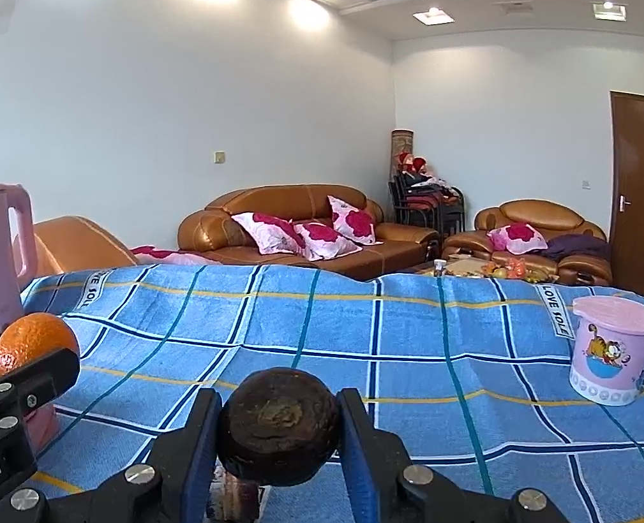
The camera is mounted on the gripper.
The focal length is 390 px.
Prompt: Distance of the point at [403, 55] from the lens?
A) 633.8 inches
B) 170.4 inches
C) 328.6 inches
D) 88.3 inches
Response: B

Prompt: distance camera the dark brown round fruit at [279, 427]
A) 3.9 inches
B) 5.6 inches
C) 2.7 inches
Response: A

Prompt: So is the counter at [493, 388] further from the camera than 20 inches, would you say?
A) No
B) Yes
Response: A

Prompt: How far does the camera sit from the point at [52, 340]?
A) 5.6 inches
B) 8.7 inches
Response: A

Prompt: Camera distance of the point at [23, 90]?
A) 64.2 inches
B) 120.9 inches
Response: A

